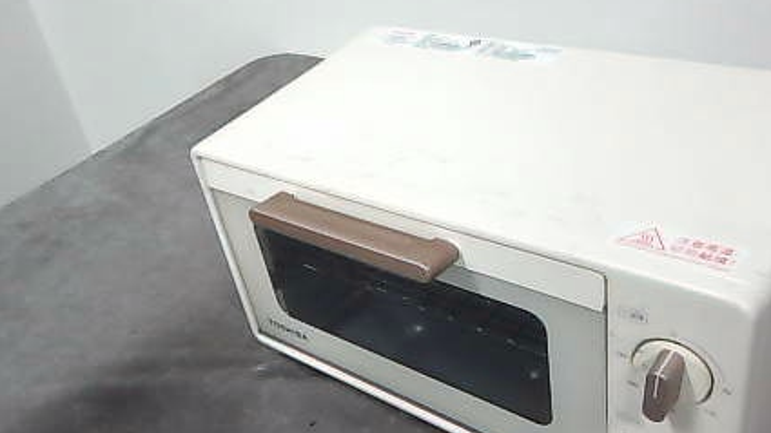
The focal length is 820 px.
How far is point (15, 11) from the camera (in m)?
1.576
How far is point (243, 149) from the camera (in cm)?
52.7
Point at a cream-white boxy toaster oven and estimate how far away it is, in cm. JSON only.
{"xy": [583, 256], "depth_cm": 37.8}
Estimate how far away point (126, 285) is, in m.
0.793
